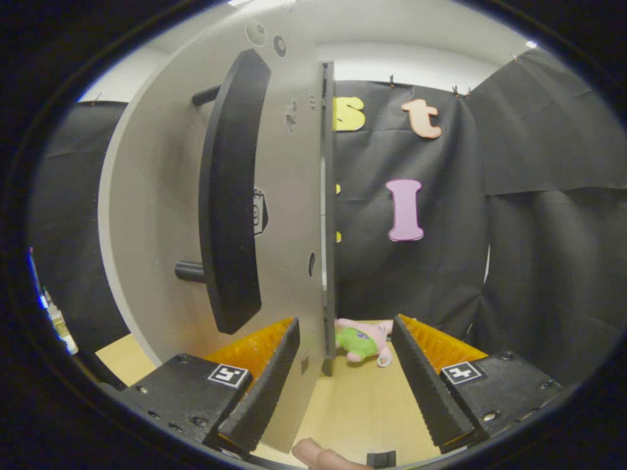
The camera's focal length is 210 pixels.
> Is the spot at (375, 224) less than 190 cm out from the lens? Yes or no?
Yes.
> Is the spot at (503, 297) less than 100 cm out from the lens? Yes or no?
Yes.
> Is the spot at (504, 154) less than 100 cm out from the lens? Yes or no?
Yes.
> Is the spot at (379, 279) less than 44 cm out from the lens? Yes or no?
No.
> Is the spot at (350, 255) less than 140 cm out from the lens? Yes or no?
Yes.
